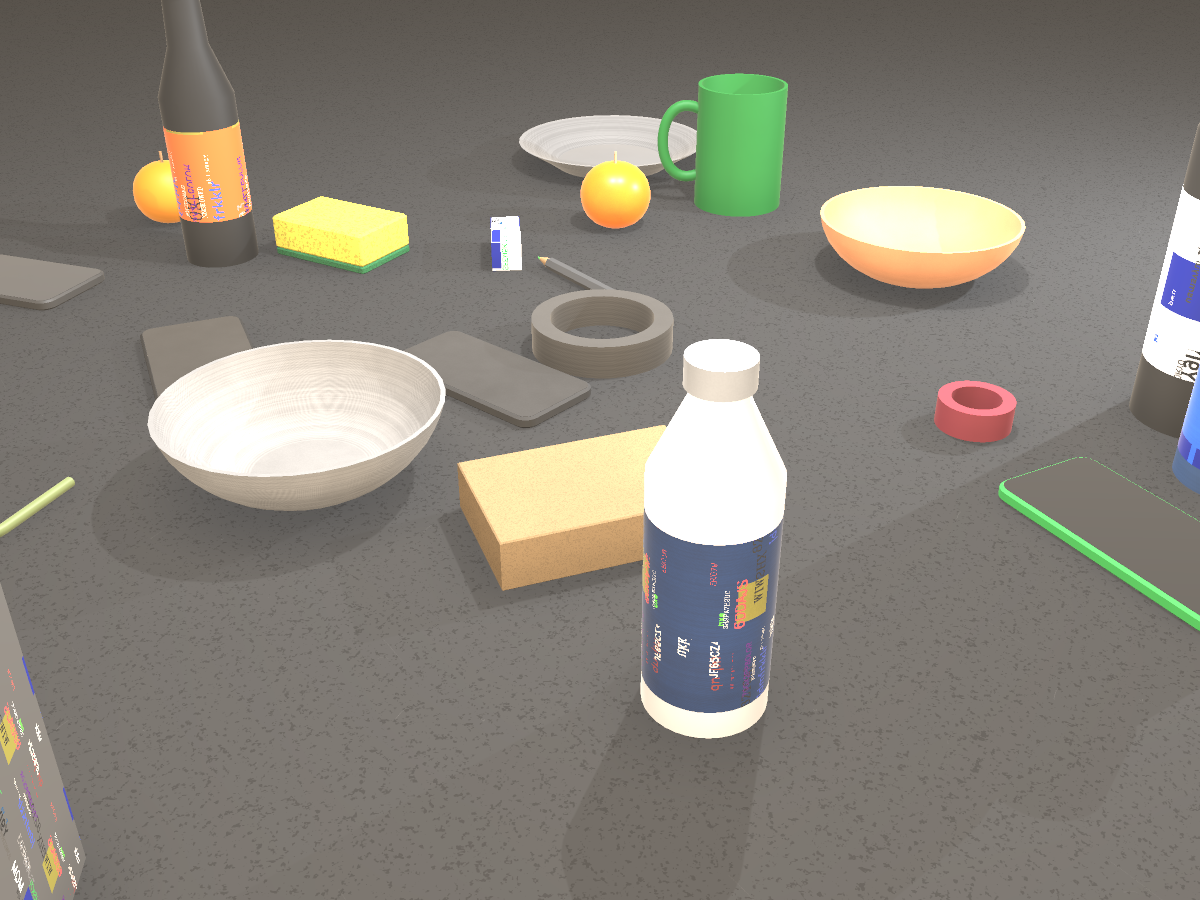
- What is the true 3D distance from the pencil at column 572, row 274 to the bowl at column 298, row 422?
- approx 0.304 meters
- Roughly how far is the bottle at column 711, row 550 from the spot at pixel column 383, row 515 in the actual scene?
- Around 0.268 meters.
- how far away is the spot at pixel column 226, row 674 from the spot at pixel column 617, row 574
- 0.203 meters
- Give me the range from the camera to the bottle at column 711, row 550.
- Around 0.487 meters.
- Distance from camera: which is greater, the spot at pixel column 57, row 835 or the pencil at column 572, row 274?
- The pencil at column 572, row 274.
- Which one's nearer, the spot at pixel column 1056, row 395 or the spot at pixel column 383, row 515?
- The spot at pixel column 383, row 515 is the nearer one.
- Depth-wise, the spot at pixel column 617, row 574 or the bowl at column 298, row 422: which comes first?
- The spot at pixel column 617, row 574, I think.
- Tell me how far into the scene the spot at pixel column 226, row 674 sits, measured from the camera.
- 0.575 meters or so.
